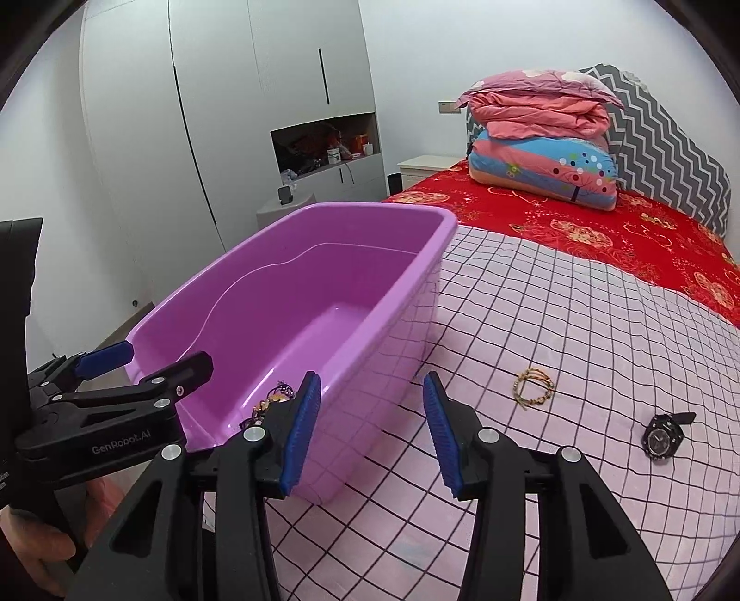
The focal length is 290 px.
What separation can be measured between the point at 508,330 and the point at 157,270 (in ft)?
5.211

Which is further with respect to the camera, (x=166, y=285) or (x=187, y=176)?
(x=166, y=285)

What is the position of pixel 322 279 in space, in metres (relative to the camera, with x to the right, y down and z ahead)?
(-0.084, -0.061, 0.472)

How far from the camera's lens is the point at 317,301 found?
0.482m

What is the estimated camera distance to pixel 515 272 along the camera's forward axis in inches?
20.93

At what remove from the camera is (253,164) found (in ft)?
4.593

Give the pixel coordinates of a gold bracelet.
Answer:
(532, 388)

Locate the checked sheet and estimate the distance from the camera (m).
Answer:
(578, 324), 0.401 m

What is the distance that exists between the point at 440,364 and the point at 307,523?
10.43 inches

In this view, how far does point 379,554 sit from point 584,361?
1.252ft

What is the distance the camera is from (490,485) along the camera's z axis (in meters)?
0.062

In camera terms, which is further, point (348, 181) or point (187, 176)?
point (348, 181)

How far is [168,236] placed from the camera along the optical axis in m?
1.174

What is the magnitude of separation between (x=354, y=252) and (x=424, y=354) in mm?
189

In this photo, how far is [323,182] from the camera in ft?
6.084

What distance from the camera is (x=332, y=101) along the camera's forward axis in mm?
1598

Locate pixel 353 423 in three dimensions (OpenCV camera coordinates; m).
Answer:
(-0.016, 0.091, 0.227)

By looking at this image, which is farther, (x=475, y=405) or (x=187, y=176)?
(x=187, y=176)

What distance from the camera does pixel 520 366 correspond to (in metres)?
0.360
